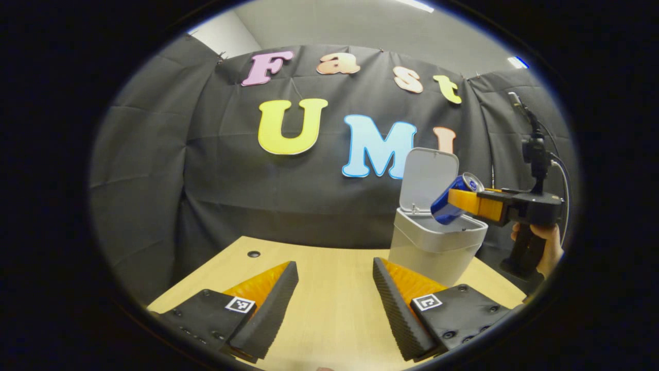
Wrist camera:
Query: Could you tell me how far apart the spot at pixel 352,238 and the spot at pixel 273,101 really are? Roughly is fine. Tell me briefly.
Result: Close to 850 mm.
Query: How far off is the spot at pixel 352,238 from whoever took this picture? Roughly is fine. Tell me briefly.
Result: Roughly 770 mm from the viewpoint.
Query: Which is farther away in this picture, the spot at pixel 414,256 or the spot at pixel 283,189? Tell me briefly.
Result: The spot at pixel 283,189 sits farther back.
